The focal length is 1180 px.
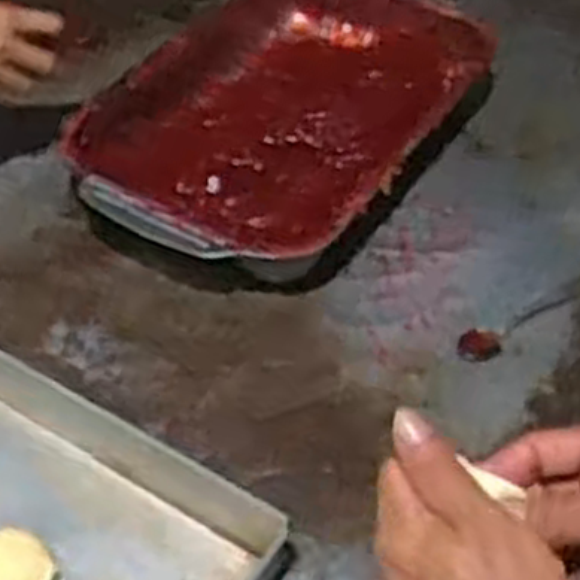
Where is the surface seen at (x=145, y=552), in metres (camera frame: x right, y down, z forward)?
(-0.100, 0.180, 0.829)

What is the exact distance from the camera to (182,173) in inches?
41.32

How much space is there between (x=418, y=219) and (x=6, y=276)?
0.359 metres

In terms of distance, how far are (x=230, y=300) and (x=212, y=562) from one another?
0.777 feet

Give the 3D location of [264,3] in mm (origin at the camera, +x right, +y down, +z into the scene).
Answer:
(-28, -322, 1302)

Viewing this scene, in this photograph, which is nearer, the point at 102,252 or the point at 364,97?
the point at 102,252

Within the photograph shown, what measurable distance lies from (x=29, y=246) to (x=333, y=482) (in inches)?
13.61

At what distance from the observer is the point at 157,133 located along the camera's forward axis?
1.067m

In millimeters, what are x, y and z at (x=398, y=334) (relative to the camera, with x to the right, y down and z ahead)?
(88, 36, 964)

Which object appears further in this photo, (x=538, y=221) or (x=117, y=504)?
(x=538, y=221)

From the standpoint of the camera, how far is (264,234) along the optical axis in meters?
0.983

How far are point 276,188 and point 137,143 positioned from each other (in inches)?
5.70

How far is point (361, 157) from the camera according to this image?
1.056 metres

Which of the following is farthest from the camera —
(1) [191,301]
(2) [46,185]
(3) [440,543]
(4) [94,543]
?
(2) [46,185]

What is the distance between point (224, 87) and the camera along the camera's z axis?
3.832 feet

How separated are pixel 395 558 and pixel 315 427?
14.15 inches

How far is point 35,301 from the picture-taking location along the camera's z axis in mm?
976

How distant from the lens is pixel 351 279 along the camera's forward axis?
39.45 inches

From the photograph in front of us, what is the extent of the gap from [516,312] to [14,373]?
0.407m

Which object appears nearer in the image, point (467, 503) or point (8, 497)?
point (467, 503)

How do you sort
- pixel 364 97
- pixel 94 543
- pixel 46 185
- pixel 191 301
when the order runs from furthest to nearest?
pixel 364 97 → pixel 46 185 → pixel 191 301 → pixel 94 543

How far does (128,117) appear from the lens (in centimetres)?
107.1

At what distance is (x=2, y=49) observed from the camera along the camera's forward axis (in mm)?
974
